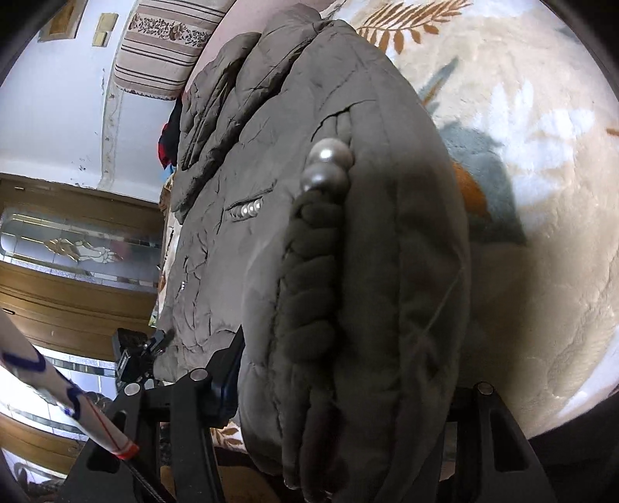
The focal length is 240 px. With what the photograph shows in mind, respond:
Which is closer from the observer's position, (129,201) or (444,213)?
(444,213)

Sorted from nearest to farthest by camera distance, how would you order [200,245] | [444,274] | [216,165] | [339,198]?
[444,274] → [339,198] → [200,245] → [216,165]

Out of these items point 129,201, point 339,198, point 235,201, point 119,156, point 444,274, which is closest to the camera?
point 444,274

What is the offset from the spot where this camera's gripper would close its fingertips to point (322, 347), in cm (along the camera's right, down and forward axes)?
(0.4, -1.3, -6.3)

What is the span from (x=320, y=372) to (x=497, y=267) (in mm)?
75

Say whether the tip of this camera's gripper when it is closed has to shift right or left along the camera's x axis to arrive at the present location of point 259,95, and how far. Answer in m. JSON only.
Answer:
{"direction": "left", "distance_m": 0.058}

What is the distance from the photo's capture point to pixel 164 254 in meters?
0.91

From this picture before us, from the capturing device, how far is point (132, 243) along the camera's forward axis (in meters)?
1.17

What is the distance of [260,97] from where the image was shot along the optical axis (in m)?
0.23

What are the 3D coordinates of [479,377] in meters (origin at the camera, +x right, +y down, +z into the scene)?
(0.067, 0.043, 0.066)

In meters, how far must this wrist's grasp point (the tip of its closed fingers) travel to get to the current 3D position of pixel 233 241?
0.09

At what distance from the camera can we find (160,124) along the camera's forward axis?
2.716ft

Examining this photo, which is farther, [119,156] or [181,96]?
[119,156]

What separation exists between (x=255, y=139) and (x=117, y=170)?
4.821 feet

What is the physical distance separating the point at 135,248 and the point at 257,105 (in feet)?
4.43

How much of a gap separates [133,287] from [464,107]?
1.51 metres

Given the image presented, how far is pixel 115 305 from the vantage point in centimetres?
101.5

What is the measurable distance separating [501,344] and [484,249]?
0.122 ft

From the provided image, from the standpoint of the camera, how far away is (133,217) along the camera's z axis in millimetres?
1189

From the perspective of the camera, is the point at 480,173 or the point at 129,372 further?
the point at 129,372

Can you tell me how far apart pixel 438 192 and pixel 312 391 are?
70 mm

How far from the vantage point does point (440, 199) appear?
0.06 m

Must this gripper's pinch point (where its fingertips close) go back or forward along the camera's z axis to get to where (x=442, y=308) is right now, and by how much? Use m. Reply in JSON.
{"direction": "back", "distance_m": 0.072}

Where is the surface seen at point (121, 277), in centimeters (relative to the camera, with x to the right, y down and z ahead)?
(-106.6, 6.1, 107.4)

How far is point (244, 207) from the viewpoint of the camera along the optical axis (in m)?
0.17

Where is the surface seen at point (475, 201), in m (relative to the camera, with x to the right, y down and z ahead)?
(0.065, -0.025, 0.071)

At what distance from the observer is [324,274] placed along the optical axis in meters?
0.07
